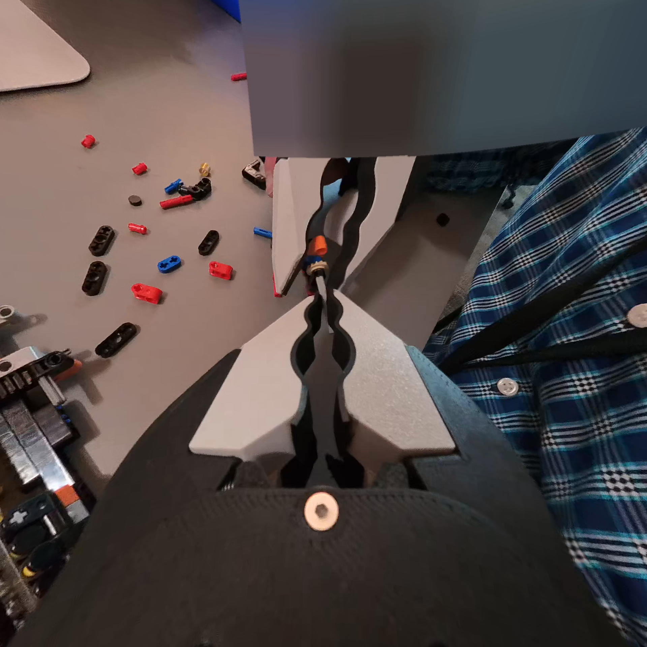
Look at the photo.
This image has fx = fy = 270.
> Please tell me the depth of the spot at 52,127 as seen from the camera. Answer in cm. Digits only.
20.9
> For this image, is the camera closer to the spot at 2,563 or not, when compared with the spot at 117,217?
yes
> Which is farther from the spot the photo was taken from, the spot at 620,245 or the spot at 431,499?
spot at 620,245
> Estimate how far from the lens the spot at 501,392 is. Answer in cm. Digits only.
15.6
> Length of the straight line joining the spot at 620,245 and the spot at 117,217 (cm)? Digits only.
29.6
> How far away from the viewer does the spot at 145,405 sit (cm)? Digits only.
14.7
